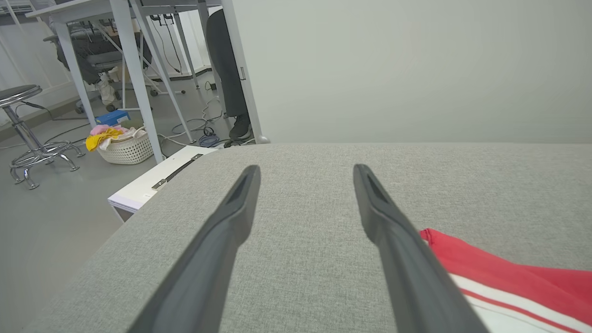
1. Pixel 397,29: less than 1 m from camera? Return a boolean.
True
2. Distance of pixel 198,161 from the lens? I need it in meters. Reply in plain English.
Relative to the camera, pixel 198,161 sits at a depth of 0.473 m.
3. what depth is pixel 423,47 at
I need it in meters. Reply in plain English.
Pixel 423,47 has a depth from the camera of 0.494 m.
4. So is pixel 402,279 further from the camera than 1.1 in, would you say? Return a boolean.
True
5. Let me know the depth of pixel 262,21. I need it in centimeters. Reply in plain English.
From the lens, pixel 262,21 is about 54.8 cm away.
